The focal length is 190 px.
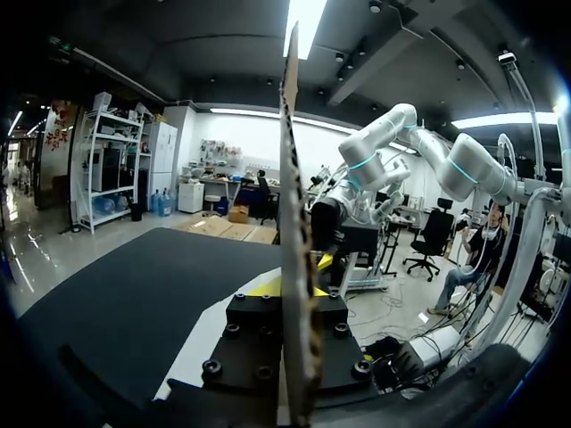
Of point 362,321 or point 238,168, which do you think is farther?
point 238,168

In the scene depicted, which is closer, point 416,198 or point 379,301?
point 379,301

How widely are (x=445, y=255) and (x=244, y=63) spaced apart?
6055 millimetres

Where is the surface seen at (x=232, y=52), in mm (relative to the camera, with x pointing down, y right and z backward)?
(-3018, -1055, -2569)

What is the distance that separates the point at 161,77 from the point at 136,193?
257.4 centimetres

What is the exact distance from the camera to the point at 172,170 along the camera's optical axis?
3.969 metres

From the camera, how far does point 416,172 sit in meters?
5.364

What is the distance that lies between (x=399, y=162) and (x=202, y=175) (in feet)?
14.264

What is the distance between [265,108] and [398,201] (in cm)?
394.0

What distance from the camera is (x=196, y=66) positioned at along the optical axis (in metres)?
3.000

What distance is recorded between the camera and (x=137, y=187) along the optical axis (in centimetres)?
289.4

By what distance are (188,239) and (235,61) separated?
13.290ft

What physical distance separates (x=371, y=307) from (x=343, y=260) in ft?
1.835

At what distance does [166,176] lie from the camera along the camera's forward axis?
12.196ft

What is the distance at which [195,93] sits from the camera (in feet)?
12.835

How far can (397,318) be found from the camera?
50.76 inches

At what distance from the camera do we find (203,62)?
113.41 inches

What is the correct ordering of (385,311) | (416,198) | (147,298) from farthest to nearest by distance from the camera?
1. (416,198)
2. (385,311)
3. (147,298)

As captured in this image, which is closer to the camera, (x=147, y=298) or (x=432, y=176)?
(x=147, y=298)

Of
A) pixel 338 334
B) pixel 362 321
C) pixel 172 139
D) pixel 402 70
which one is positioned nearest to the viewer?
pixel 338 334

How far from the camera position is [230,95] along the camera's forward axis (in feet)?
13.191

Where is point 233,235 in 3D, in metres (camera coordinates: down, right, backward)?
(0.213, -0.427, -1.439)

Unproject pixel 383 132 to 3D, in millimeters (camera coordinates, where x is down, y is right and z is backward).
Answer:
(-249, 312, -520)
